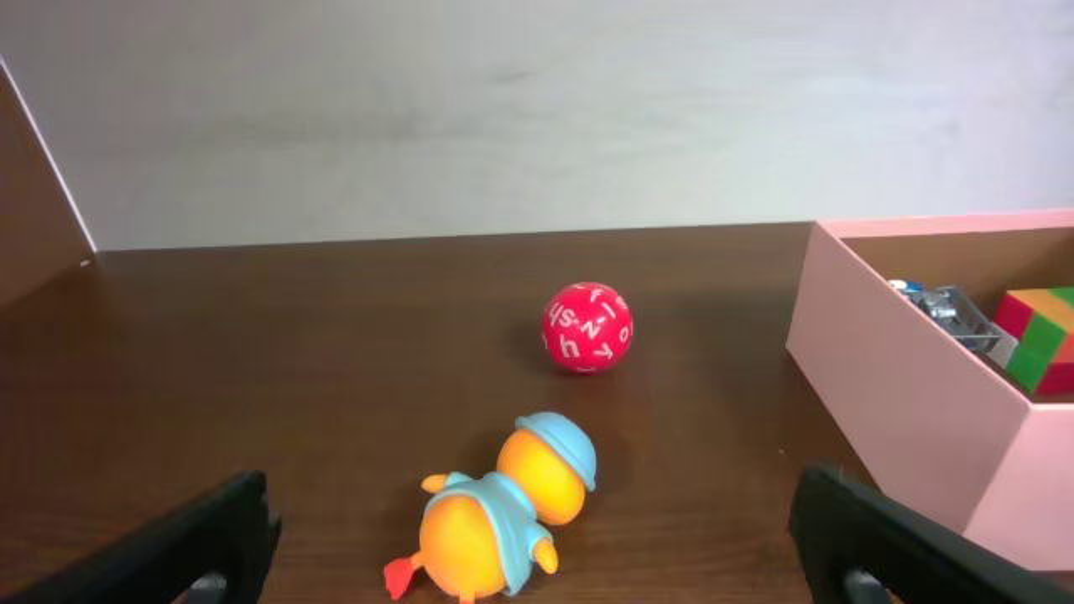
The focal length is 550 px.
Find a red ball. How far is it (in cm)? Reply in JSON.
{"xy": [588, 326], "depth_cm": 36.9}
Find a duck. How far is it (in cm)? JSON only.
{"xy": [482, 536], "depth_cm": 23.8}
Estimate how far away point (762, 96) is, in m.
0.564
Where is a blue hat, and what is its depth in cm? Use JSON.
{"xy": [557, 430], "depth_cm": 28.7}
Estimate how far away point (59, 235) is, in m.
0.617
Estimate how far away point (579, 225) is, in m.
0.641
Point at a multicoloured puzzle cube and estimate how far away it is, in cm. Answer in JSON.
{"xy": [1031, 353], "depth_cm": 34.9}
